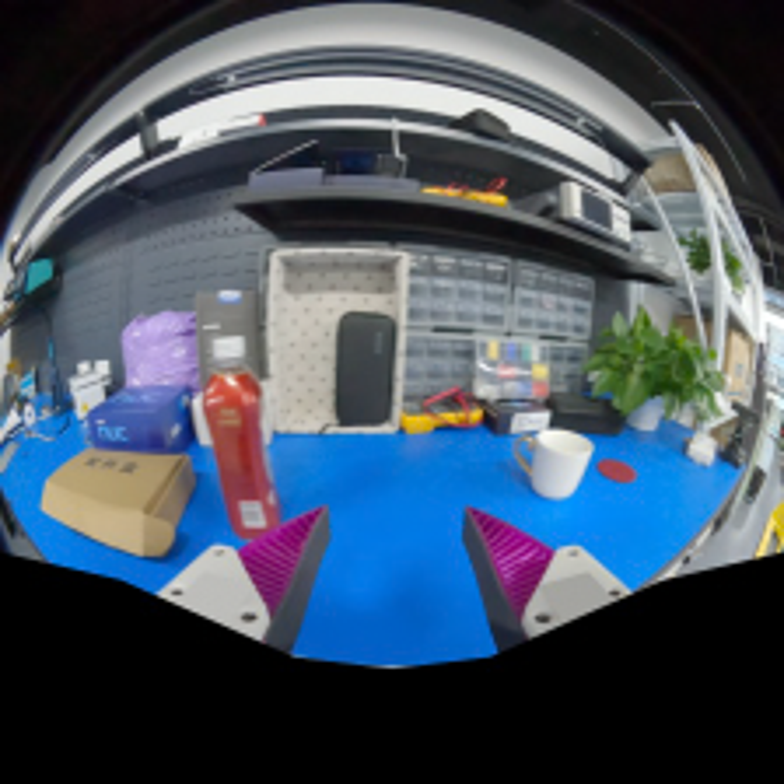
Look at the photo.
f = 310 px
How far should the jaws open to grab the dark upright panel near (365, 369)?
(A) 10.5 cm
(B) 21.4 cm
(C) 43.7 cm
(A) 10.5 cm
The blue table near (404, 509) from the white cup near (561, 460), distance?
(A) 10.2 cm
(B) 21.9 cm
(B) 21.9 cm
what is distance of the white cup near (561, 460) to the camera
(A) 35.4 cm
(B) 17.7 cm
(A) 35.4 cm
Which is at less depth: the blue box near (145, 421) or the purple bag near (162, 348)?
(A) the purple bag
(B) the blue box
(B) the blue box
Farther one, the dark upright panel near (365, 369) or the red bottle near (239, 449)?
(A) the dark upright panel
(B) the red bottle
(A) the dark upright panel
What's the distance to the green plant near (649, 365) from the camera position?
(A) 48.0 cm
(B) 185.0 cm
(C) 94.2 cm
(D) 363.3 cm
(A) 48.0 cm
